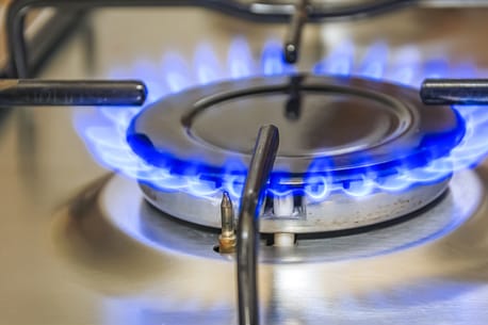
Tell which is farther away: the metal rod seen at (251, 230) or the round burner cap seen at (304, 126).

the round burner cap

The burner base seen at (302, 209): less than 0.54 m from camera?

yes

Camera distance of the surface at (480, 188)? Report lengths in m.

0.336 m

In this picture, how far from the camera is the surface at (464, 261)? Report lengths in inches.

12.0 in

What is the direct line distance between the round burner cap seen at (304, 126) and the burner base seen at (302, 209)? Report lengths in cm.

4.4 cm

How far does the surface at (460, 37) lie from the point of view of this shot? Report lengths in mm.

444 mm

